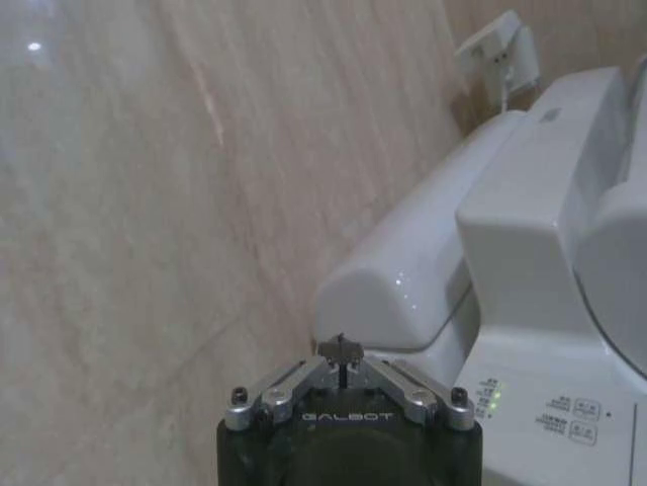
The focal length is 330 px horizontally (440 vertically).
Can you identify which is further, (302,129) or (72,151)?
(302,129)

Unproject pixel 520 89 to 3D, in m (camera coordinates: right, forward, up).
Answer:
(0.413, 0.683, 0.251)

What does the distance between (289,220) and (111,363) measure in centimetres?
19.8

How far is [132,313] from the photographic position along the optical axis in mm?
266

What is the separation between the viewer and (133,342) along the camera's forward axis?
0.864ft

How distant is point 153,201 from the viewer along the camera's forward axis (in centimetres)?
29.0

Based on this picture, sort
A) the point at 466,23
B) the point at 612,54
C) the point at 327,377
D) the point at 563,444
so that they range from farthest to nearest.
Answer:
the point at 466,23
the point at 612,54
the point at 563,444
the point at 327,377

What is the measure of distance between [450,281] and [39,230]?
0.34m

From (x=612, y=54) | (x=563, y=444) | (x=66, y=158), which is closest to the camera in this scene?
(x=563, y=444)

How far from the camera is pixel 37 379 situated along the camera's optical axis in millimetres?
226

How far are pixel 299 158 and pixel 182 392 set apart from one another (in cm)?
23.1

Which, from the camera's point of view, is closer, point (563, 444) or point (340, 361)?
point (340, 361)

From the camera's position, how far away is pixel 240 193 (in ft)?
1.12

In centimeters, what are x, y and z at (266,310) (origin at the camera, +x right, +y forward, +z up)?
(-6.1, 33.9, -4.9)

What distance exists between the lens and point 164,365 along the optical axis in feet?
0.90

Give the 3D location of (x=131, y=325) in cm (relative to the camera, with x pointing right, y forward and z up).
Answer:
(-15.7, 26.4, -4.7)

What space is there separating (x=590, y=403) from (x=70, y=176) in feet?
1.27

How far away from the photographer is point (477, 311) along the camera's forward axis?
32.3cm

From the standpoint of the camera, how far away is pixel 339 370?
0.510 ft

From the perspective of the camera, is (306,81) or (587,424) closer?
(587,424)

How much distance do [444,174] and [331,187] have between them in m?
0.15

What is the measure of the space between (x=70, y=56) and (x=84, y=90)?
23 mm

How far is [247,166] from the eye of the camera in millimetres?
353
